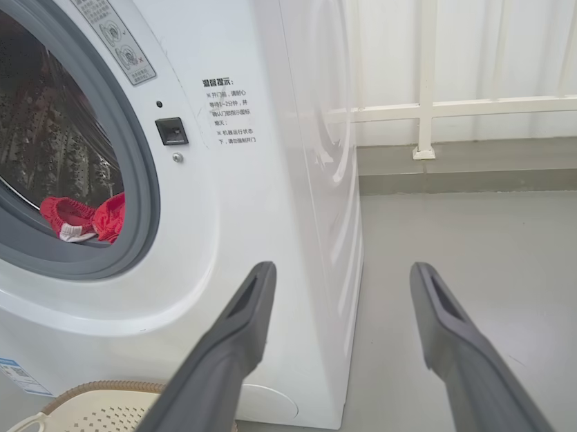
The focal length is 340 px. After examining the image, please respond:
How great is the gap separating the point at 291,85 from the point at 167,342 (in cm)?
35.1

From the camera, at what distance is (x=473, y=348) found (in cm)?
6.6

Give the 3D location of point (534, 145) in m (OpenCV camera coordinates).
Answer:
(0.881, -0.257, 1.122)

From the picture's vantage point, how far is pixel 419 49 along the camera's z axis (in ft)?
3.537

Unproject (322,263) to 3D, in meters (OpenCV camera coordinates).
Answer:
(0.039, 0.056, 0.386)

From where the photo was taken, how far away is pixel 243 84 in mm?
249

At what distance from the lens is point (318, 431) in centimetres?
51.0

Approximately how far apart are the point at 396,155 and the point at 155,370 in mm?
1067

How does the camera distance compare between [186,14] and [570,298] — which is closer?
[186,14]

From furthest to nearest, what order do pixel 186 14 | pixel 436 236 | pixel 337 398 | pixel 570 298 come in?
pixel 436 236, pixel 570 298, pixel 337 398, pixel 186 14

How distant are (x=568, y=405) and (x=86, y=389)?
73.3cm

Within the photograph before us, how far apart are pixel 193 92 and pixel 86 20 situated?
0.100 meters

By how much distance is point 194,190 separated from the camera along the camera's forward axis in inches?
12.98

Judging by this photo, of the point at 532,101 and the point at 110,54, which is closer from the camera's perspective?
the point at 110,54

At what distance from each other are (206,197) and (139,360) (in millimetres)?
303

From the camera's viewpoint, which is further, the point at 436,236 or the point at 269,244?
the point at 436,236

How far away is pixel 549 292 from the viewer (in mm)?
642

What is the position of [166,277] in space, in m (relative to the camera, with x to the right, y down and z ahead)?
(-0.141, 0.073, 0.407)

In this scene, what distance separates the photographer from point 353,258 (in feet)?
2.125

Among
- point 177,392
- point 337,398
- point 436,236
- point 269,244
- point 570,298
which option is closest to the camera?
point 177,392

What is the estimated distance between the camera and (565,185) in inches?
37.44

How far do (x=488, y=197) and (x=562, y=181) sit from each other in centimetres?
22.7

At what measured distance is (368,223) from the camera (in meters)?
1.035
